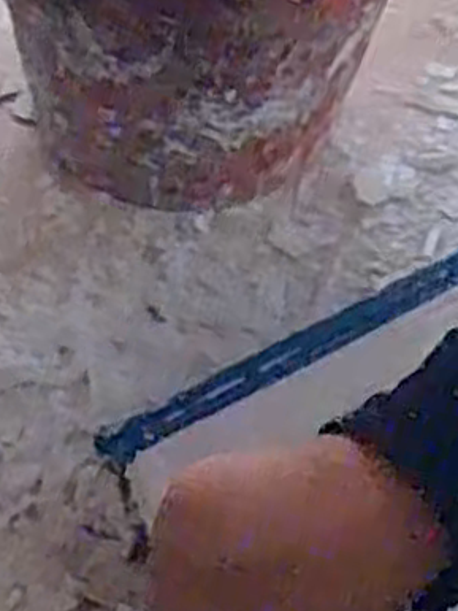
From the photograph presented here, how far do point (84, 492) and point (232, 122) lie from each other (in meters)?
0.22

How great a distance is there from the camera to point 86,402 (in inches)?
22.44

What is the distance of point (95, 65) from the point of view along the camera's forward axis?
576mm

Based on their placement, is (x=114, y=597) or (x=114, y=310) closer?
(x=114, y=597)

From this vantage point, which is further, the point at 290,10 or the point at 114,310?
the point at 114,310

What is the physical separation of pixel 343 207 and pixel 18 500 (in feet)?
0.92

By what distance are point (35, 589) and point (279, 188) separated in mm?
295

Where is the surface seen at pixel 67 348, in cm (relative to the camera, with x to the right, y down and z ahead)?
(-8.8, 2.3, 59.9)

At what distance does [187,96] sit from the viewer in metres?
0.58

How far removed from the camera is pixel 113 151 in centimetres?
63.8

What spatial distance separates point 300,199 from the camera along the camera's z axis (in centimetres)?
69.0

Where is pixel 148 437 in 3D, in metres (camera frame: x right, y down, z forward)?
(-0.037, 0.061, 0.509)

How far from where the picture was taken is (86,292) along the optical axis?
2.060ft

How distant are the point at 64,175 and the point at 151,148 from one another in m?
0.08

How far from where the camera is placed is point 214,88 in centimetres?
57.7

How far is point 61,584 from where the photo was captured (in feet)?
1.68

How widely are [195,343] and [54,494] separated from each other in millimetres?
126

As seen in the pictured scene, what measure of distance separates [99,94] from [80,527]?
0.23 m

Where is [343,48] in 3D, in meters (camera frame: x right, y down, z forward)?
(0.061, -0.137, 0.601)

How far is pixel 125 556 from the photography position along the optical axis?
1.692 feet
